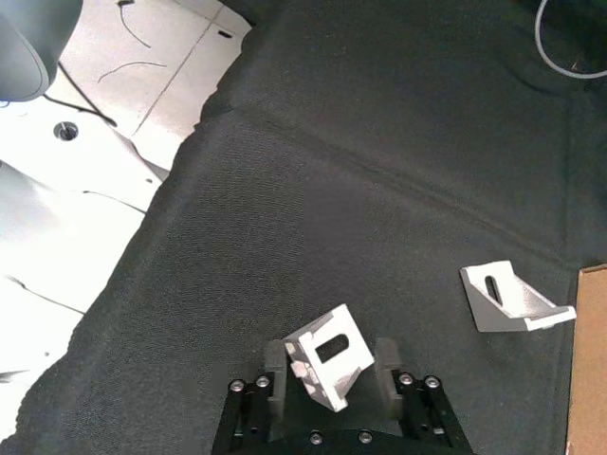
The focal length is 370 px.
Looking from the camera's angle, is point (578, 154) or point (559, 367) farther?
point (578, 154)

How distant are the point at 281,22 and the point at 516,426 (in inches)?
11.69

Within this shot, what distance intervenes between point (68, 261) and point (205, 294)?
1.340ft

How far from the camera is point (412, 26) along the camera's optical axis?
0.930 ft

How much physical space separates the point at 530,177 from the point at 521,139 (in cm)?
3.1

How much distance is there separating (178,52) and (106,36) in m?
0.182

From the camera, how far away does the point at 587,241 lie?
27.1 cm

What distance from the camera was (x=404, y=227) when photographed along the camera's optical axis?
234mm

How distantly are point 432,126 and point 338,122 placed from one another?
2.80 inches

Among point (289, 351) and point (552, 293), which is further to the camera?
point (552, 293)

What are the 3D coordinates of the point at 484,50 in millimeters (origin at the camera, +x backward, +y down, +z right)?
(-296, -142, 145)

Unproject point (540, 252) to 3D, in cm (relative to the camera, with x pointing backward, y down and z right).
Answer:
(-25.7, 1.7, 16.5)

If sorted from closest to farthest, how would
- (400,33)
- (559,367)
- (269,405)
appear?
(269,405) → (559,367) → (400,33)

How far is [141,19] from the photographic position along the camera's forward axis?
3.285 ft

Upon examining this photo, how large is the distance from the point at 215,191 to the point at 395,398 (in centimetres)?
14.0

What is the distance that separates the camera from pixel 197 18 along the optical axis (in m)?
1.040

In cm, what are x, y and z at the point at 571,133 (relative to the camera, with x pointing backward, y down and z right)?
(-29.7, -7.6, 21.6)

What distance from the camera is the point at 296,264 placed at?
21.0 cm

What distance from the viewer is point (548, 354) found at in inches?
9.32

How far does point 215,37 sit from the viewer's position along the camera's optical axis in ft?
3.397

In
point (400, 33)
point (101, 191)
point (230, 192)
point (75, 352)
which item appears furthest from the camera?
point (101, 191)

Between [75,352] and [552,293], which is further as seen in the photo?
[552,293]

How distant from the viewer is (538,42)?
10.21 inches
